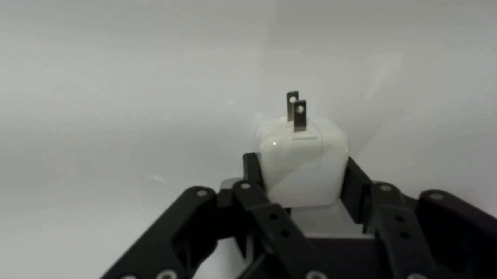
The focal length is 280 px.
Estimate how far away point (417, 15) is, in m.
0.176
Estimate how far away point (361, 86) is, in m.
0.182
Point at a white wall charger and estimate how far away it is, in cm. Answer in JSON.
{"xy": [303, 153], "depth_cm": 14.2}
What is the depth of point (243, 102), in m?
0.176
